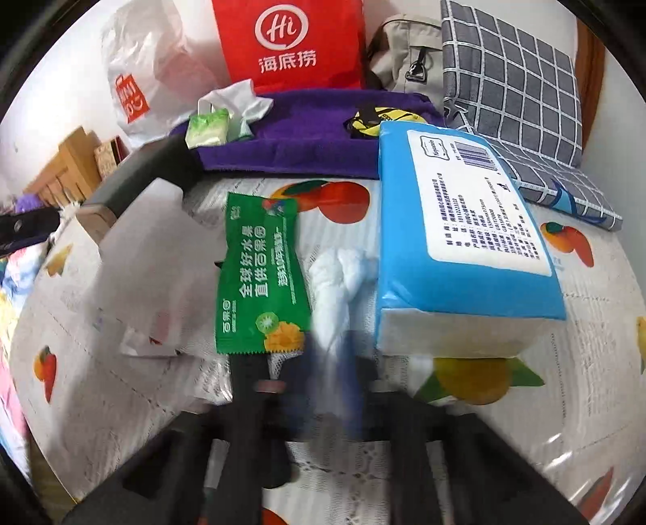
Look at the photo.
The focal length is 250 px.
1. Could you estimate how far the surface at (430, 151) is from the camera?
Approximately 12.8 cm.
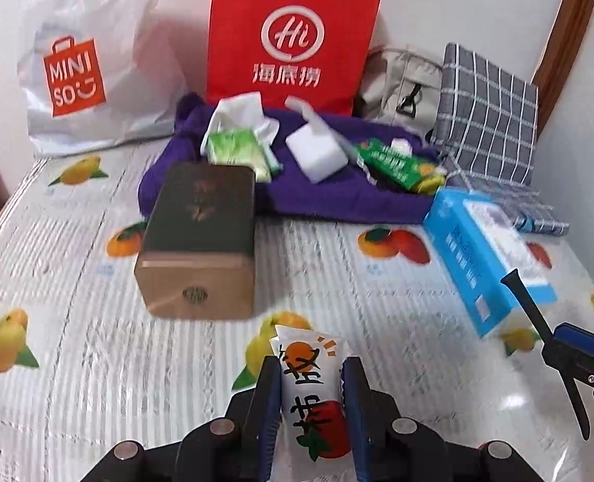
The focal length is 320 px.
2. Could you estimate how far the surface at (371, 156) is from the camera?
Approximately 39.7 cm.
